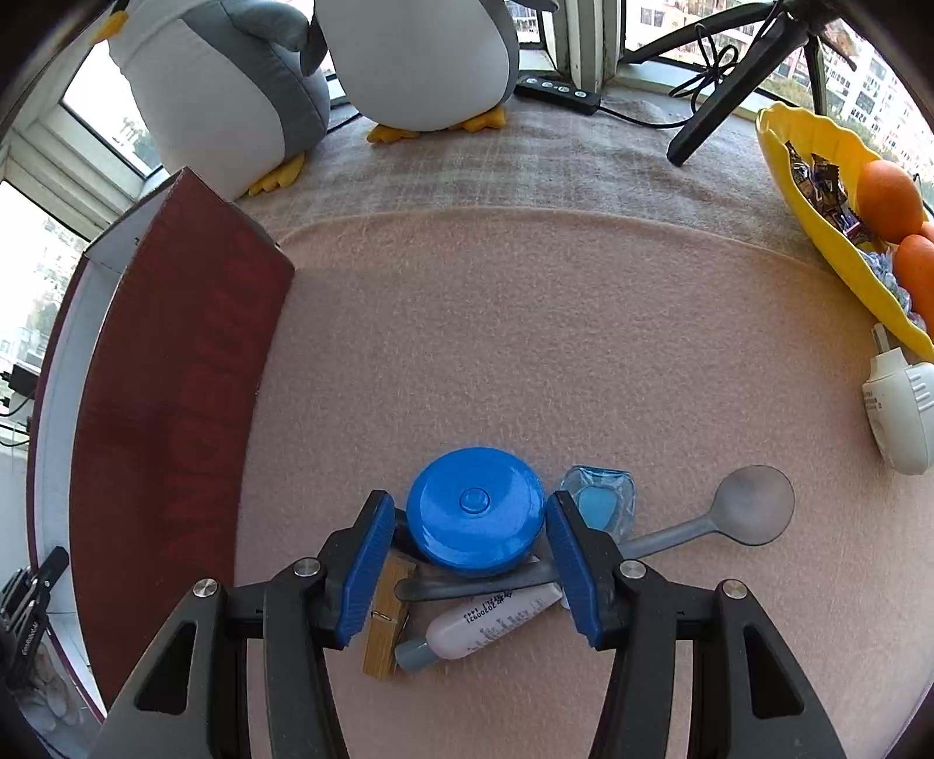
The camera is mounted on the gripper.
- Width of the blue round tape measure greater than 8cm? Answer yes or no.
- no
